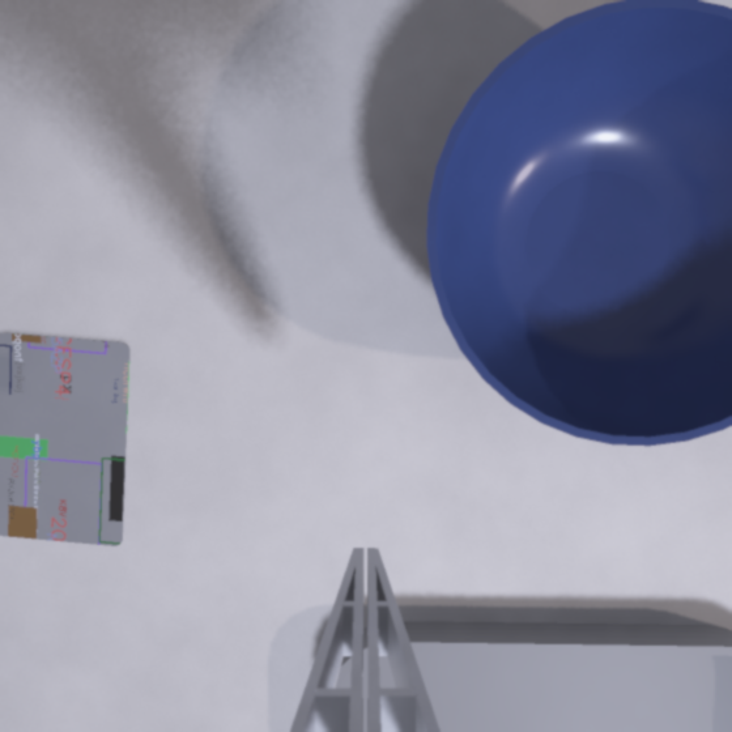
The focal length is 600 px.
Question: Distance between the card located at <63, 438> and the bowl located at <598, 224> please
Answer: 23.1 cm

Question: How far is the surface at <416, 307> to the surface at <303, 173>?
Answer: 6.9 cm

Question: Find the distance between the surface at <398, 307> and the surface at <430, 443>.
Answer: 5.7 cm

Question: How far away from the viewer does the surface at <303, 173> sit?
Answer: 23.5 cm

